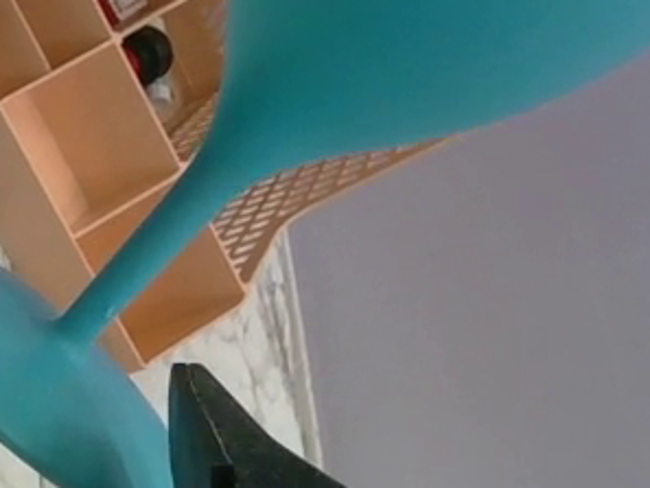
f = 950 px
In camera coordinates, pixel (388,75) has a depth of 15 centimetres.
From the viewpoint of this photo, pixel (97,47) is 49 centimetres away.
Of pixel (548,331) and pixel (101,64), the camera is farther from pixel (548,331).
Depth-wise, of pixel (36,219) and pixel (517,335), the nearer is pixel (36,219).
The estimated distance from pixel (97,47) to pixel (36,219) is 10 centimetres.
